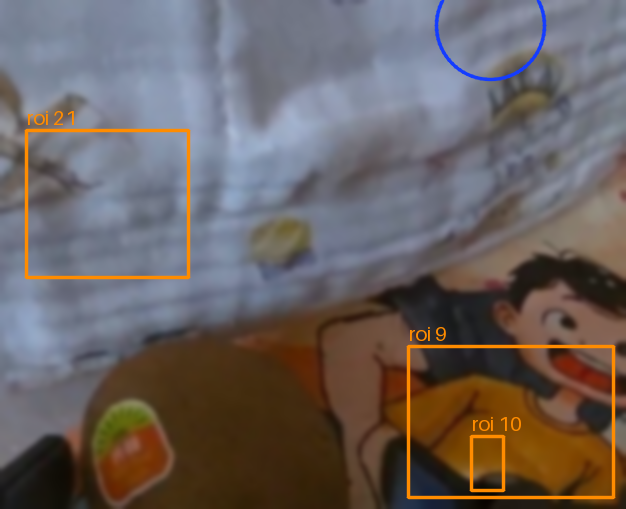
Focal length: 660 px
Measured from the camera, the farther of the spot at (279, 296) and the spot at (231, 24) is the spot at (279, 296).
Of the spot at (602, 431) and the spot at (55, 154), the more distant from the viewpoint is the spot at (602, 431).
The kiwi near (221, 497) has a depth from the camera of 11 cm.
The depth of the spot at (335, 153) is 14 cm.
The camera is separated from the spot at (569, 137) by 20 cm.
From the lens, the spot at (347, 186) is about 14 cm away.
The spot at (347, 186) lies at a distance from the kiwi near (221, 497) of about 7 cm.
